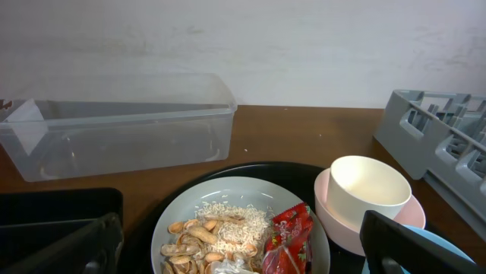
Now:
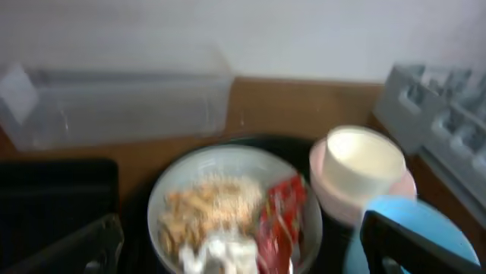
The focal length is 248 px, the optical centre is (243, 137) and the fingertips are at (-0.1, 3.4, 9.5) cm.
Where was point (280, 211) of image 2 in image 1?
[286, 241]
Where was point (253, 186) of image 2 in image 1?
[257, 216]
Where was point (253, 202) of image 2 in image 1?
[258, 232]
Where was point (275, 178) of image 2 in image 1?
[280, 207]
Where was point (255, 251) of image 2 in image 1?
out of view
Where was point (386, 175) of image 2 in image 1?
[393, 202]
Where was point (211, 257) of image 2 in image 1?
out of view
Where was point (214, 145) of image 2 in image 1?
[218, 174]
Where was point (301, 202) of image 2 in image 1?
[307, 232]
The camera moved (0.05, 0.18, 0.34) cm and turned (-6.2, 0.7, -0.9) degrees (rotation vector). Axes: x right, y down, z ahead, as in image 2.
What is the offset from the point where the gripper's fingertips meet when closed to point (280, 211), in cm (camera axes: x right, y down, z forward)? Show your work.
Same point in image 1: (286, 241)
Lens distortion: small
With the camera's turn undone = (286, 241) rotated by (6.2, -0.7, 0.9) degrees = (280, 211)
Shift in x = 280 − 280 = 0 px, too small to triangulate
Depth ≈ 24.8 cm
Right of the camera = (x − centre x) × depth ÷ focal length = (280 − 243) × 24.8 ÷ 248 = 3.7 cm
Down from the camera = (y − centre y) × depth ÷ focal length = (211 − 137) × 24.8 ÷ 248 = 7.4 cm
Offset = (right, down, depth) − fingertips = (3.7, 7.4, 24.8) − (-0.1, 3.4, 9.5) = (3.8, 4.0, 15.3) cm
Would the fingertips close on that exact spot? no
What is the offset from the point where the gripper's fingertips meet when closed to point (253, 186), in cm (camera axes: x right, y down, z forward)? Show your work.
Same point in image 1: (257, 216)
Lens distortion: small
With the camera's turn undone = (257, 216) rotated by (6.2, -0.7, 0.9) degrees = (253, 187)
Shift in y = 187 − 186 = 1 px, too small to triangulate
Depth ≈ 31.1 cm
Right of the camera = (x − centre x) × depth ÷ focal length = (253 − 243) × 31.1 ÷ 248 = 1.3 cm
Down from the camera = (y − centre y) × depth ÷ focal length = (186 − 137) × 31.1 ÷ 248 = 6.1 cm
Offset = (right, down, depth) − fingertips = (1.3, 6.1, 31.1) − (-0.1, 3.4, 9.5) = (1.4, 2.7, 21.6) cm
Would the fingertips close on that exact spot? no
